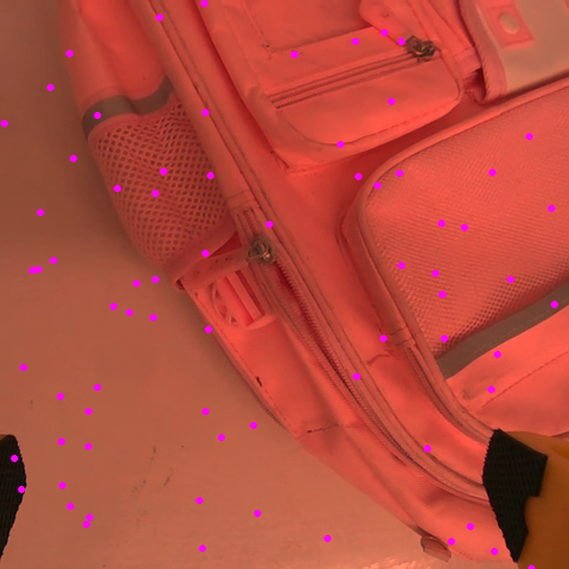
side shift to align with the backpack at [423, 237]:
Right: 3.0 inches.
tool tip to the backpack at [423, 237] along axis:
5.0 inches.
